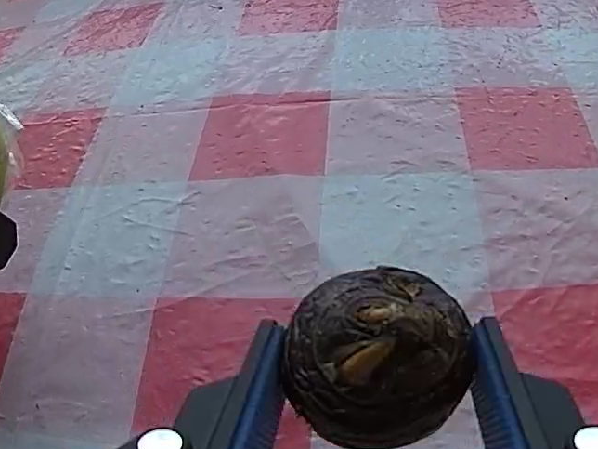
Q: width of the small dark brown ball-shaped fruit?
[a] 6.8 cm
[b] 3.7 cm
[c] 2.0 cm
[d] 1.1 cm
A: b
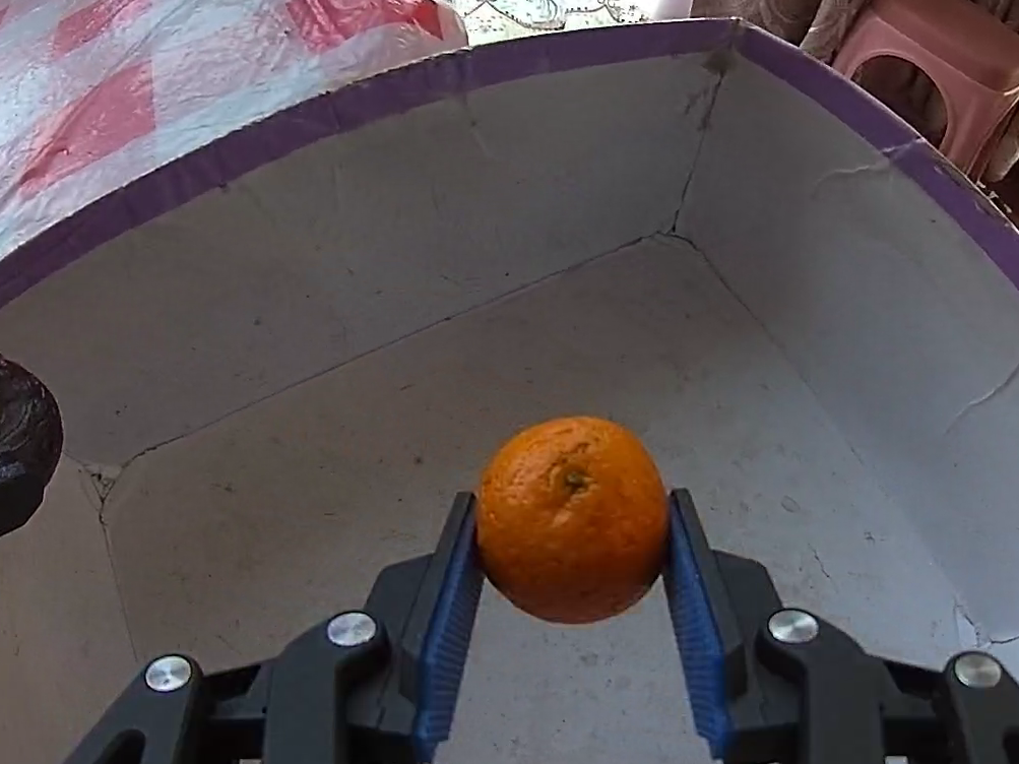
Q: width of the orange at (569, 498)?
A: 3.3 cm
